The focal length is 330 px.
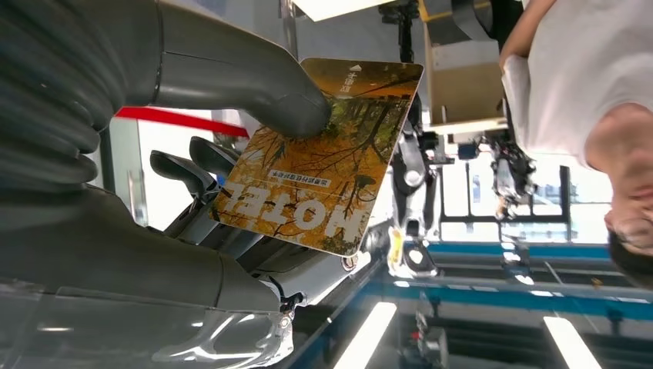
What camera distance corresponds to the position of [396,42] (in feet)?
9.347
